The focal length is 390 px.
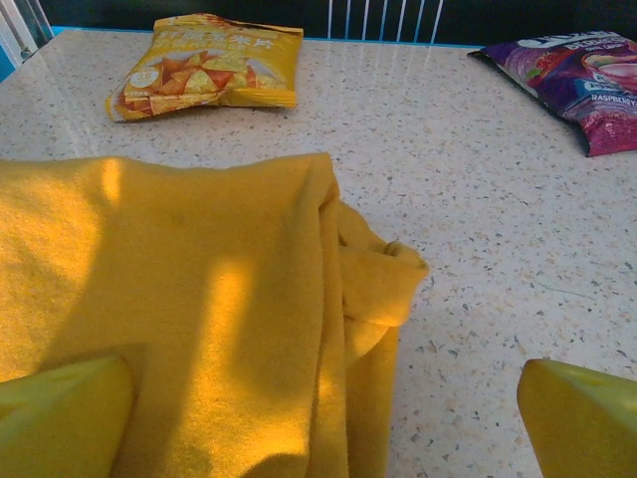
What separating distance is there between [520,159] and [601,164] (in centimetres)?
5.6

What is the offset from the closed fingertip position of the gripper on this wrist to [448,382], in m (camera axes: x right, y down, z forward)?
(0.053, 0.026, 0.068)

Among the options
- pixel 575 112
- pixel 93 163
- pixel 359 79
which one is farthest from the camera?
pixel 359 79

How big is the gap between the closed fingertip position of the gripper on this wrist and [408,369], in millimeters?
84

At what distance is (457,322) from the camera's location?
18.0 centimetres

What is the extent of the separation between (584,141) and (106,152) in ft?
1.10

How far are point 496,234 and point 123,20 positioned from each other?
42.5 cm

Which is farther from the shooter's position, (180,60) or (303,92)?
(303,92)

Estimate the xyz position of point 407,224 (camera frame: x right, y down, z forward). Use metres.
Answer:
(0.051, -0.008, 0.220)

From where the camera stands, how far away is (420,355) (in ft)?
0.56

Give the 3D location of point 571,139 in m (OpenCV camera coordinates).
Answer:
(0.185, -0.072, 0.281)

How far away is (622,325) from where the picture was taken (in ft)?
0.60

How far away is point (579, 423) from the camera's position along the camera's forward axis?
0.07 meters

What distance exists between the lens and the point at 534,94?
0.31 m

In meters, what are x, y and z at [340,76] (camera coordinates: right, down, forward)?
(0.019, -0.140, 0.333)

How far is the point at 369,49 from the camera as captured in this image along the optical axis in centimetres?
37.0

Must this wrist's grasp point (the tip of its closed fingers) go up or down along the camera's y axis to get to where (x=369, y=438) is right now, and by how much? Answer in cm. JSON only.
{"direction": "down", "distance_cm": 3.3}

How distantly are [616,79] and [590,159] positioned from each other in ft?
0.24

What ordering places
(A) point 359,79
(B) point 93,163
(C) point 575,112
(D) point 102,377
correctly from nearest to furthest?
(D) point 102,377 → (B) point 93,163 → (C) point 575,112 → (A) point 359,79

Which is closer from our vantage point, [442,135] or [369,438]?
[369,438]

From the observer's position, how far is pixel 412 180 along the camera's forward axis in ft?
0.81

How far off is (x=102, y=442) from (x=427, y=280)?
0.503 feet

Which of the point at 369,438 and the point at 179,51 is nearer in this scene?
the point at 369,438

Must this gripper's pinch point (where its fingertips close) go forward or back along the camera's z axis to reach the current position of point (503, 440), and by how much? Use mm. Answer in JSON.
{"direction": "forward", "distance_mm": 54}

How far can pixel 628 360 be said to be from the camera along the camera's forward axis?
6.70 inches

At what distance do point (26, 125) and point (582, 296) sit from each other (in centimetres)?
36.6

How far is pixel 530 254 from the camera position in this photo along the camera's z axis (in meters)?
0.21
